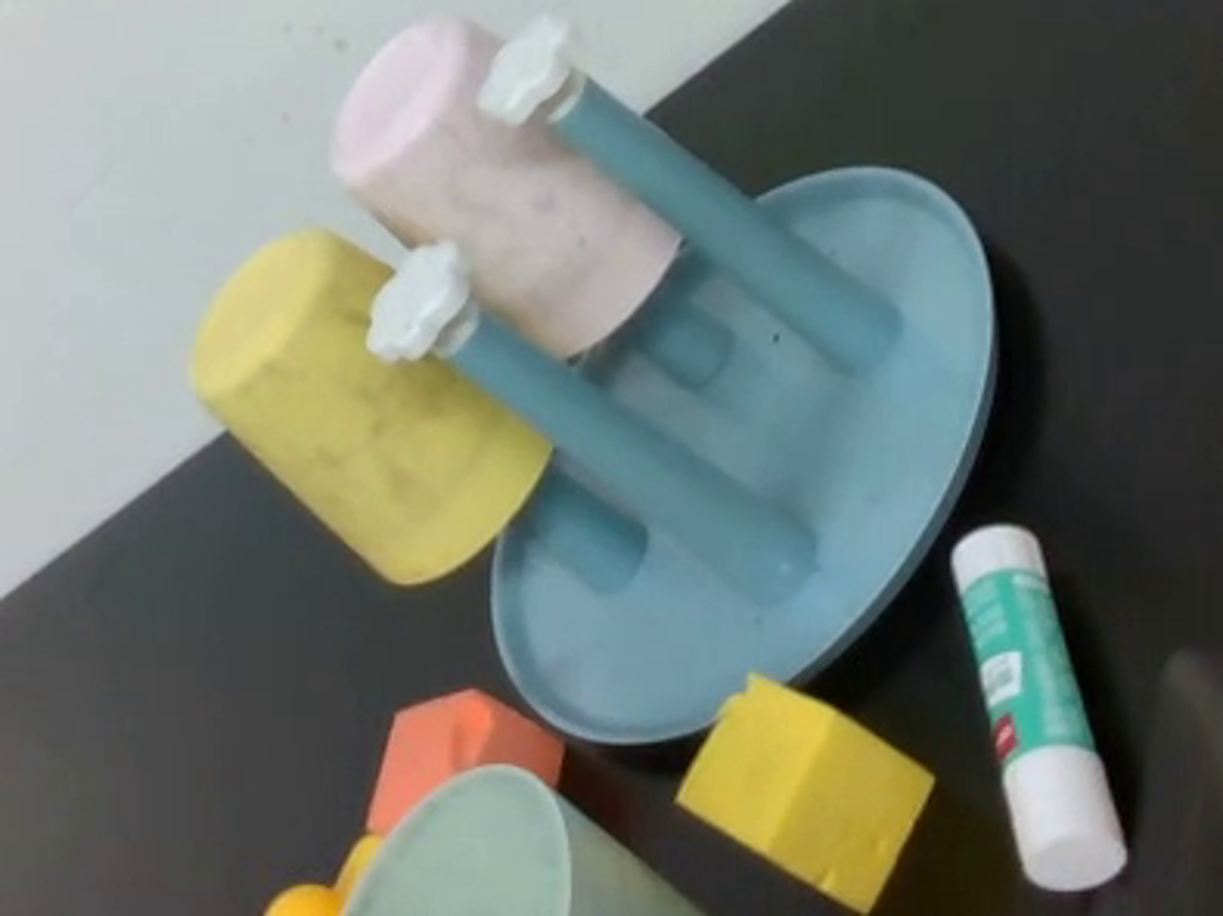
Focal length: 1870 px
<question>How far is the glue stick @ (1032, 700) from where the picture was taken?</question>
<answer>33.8 cm.</answer>
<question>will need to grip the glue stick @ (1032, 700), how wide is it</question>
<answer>1.7 cm.</answer>
